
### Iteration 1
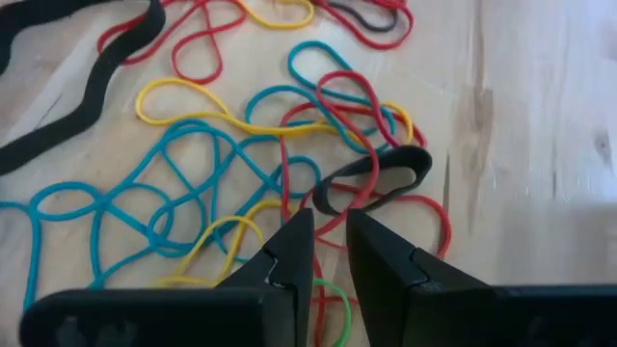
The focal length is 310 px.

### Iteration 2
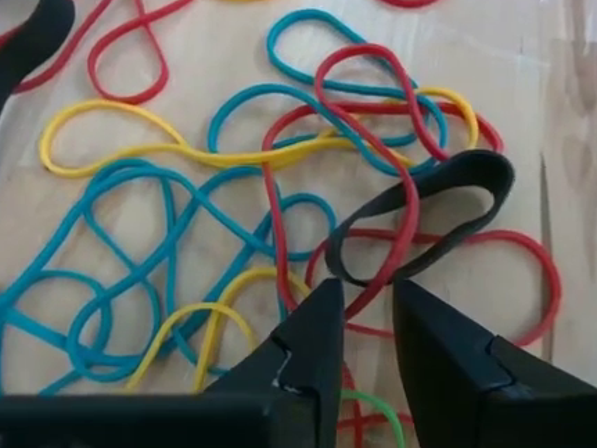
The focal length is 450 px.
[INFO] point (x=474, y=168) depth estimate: 12.6 cm
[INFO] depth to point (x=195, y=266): 13.8 cm
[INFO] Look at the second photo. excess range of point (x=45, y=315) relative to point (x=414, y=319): 5.2 cm
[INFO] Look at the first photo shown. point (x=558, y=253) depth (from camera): 14.6 cm
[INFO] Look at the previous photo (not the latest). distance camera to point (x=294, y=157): 15.8 cm
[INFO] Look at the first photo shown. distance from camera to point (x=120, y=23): 19.2 cm
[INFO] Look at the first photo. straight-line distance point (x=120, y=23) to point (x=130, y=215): 12.5 cm
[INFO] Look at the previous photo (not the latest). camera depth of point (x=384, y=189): 15.5 cm
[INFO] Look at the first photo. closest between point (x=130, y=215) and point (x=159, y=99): Point (x=130, y=215)
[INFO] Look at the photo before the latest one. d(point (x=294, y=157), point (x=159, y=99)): 8.1 cm
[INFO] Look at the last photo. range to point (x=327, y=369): 6.6 cm
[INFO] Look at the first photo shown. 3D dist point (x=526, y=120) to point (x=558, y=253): 7.4 cm
